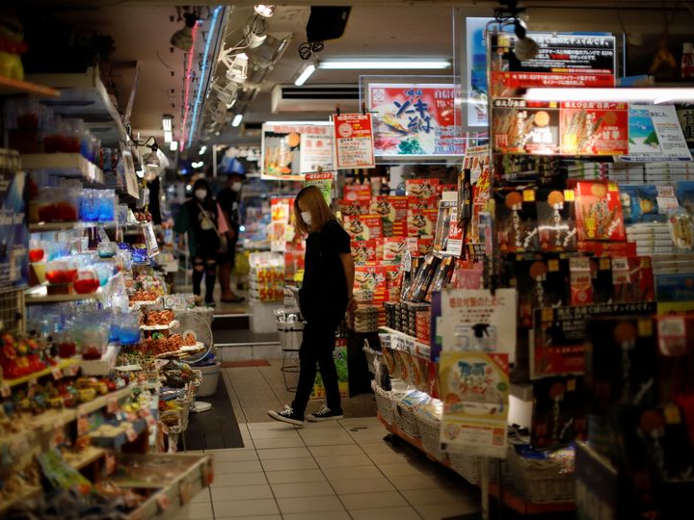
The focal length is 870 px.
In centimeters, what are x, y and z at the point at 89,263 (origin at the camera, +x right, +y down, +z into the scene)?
(-153, 2, 519)

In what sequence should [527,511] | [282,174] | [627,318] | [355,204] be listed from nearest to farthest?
[627,318]
[527,511]
[355,204]
[282,174]

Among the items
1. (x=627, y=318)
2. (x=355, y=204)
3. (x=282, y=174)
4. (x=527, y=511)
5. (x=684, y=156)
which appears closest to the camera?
(x=627, y=318)

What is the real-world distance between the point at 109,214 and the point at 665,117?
12.5 ft

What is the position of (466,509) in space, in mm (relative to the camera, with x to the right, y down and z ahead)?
(714, 1500, 5235)

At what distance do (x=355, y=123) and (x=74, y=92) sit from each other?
421 cm

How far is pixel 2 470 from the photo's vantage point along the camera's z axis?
3485 mm

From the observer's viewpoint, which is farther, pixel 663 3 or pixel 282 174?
pixel 282 174

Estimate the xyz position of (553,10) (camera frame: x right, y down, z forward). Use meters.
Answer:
(1.20, -1.45, 5.08)

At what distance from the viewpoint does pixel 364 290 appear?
8610mm

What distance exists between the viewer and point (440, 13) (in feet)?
26.9

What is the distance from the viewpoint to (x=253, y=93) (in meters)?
12.7

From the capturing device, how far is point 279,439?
7038mm

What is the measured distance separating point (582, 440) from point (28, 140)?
10.8ft

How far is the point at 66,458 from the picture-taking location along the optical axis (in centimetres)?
376

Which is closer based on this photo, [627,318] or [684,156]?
[627,318]

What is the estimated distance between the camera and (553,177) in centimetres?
517

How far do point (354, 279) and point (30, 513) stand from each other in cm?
502

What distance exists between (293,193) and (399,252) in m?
7.41

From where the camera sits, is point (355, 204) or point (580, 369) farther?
point (355, 204)

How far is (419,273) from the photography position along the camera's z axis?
6610 mm

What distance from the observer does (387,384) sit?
7.02m

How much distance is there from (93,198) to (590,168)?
336cm
